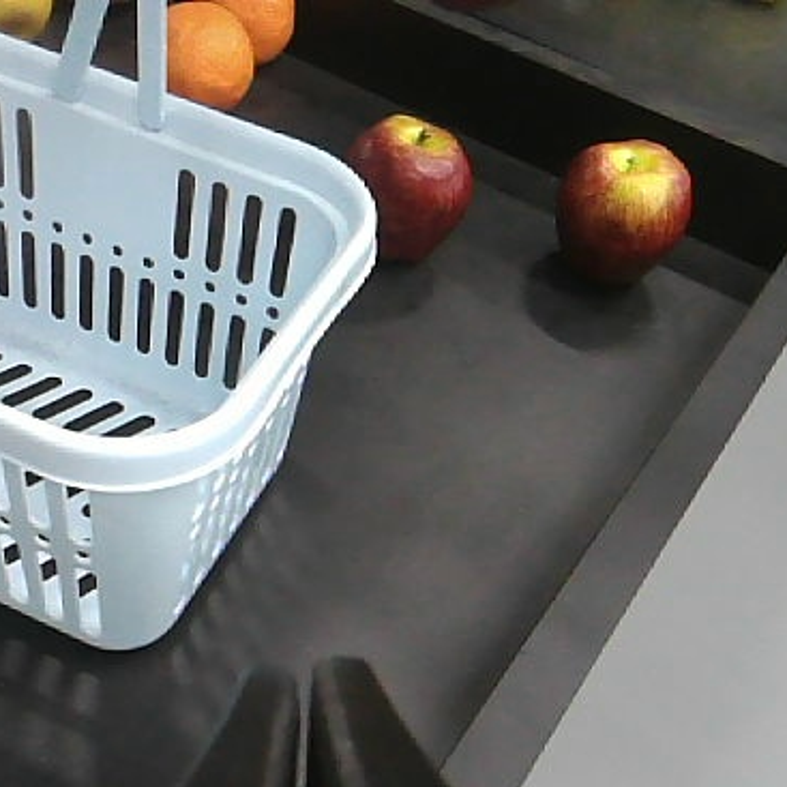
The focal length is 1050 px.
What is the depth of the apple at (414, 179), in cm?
59.3
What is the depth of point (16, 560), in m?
0.427
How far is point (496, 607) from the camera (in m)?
0.488
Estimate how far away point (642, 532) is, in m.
0.433
